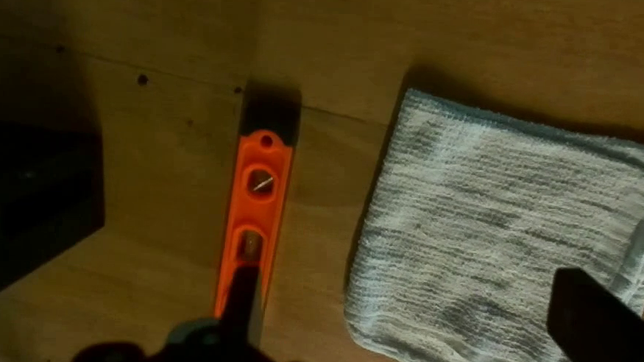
Q: Compute the depth of the orange level located at <259, 201> in camera coordinates. (Unit: mm) Just the number.
A: 412
Q: How far from the spot at pixel <279, 246> is the spot at pixel <20, 120> in mm? Just the number.
A: 242
Q: Which one is closer to the lens, the spot at pixel <279, 246> or the spot at pixel <590, 164>, in this image?
A: spot at pixel <590, 164>
Q: Going by depth from the camera, is the spot at pixel <159, 243> the nearer one relative to the basket located at <41, 215>?
A: no
Q: Please determine whether the spot at pixel <556, 221> is closer to the camera than the spot at pixel <20, 120>.
A: yes
Q: How far is the basket located at <41, 215> to the orange level located at <259, 201> in mm? Just the number.
A: 158
Q: Is the separation between the spot at pixel <166, 103> and the camera under 200mm?
A: no
Q: Estimate the camera's range to the spot at pixel <377, 318>. (Unit: mm) Just the number.
A: 437
